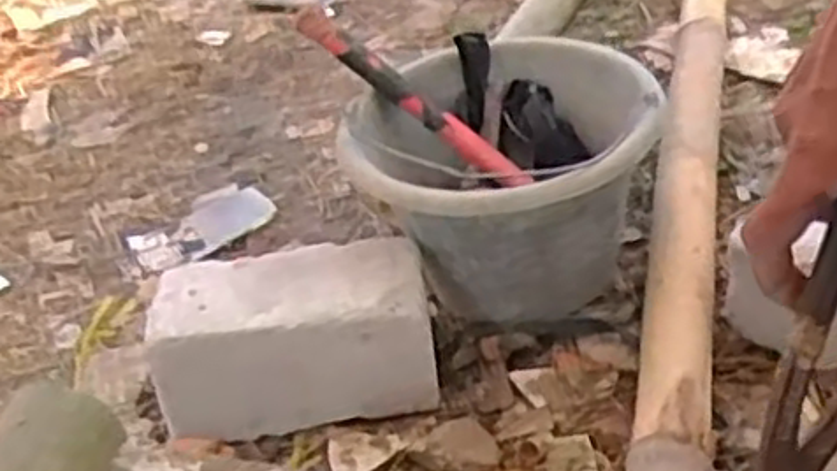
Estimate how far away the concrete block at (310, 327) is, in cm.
83.5
